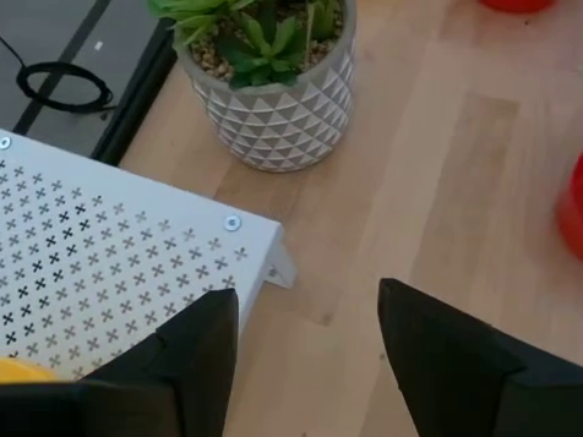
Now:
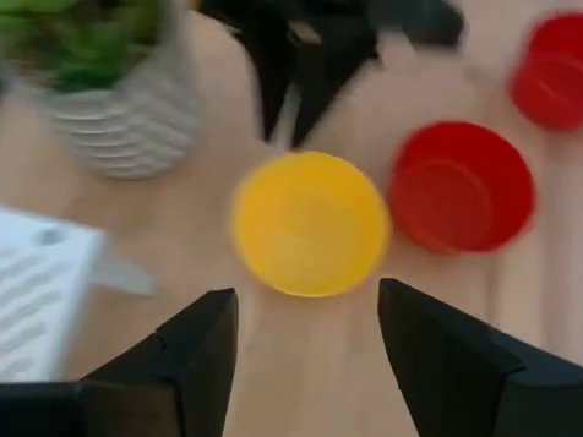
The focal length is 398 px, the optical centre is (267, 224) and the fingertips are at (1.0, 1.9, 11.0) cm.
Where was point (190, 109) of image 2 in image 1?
[343, 103]
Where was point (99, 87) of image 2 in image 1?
[276, 81]
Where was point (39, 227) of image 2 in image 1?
[225, 211]
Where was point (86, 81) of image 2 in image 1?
[263, 75]
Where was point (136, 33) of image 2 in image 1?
[321, 30]
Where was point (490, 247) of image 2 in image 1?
out of view
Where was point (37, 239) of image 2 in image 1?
[223, 223]
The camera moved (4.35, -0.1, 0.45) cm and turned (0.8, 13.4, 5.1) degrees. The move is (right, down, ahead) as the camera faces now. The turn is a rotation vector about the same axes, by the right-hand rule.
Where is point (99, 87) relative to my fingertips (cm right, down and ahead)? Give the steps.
Same point in image 1: (276, 81)
Lens distortion: small
With the camera's turn undone = (276, 81) rotated by (-0.8, -13.4, -5.1) degrees = (169, 88)
Shift in x = 169 − 99 = 70 px
Pixels from centre = 169 − 267 = -98 px
Depth = (focal length × move right − pixels from centre × move ahead) ÷ shift = (398 × 4.35 − (-98) × 0.45) ÷ 70 = (1731.3 − (-44.1)) ÷ 70 = 1775.4 ÷ 70 = 25.4 cm
Right of the camera ≈ -10.8 cm
Down from the camera ≈ -8.8 cm
Offset = (right, down, depth) − fingertips = (-10.8, -8.8, 25.4) − (1.0, 1.9, 11.0) = (-11.8, -10.7, 14.4) cm
Between the fingers? no
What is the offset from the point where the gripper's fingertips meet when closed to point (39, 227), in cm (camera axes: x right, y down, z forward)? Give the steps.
Same point in image 1: (225, 211)
Lens distortion: small
With the camera's turn undone = (225, 211) rotated by (-0.8, -13.4, -5.1) degrees = (126, 224)
Shift in x = 126 − 39 = 87 px
Pixels from centre = 126 − 267 = -141 px
Depth = (focal length × move right − pixels from centre × move ahead) ÷ shift = (398 × 4.35 − (-141) × 0.45) ÷ 87 = (1731.3 − (-63.45)) ÷ 87 = 1794.75 ÷ 87 = 20.6 cm
Right of the camera = (x − centre x) × depth ÷ focal length = (39 − 267) × 20.6 ÷ 398 = -11.8 cm
Down from the camera = (y − centre y) × depth ÷ focal length = (227 − 224) × 20.6 ÷ 398 = 0.2 cm
Offset = (right, down, depth) − fingertips = (-11.8, 0.2, 20.6) − (1.0, 1.9, 11.0) = (-12.8, -1.7, 9.6) cm
Between the fingers? no
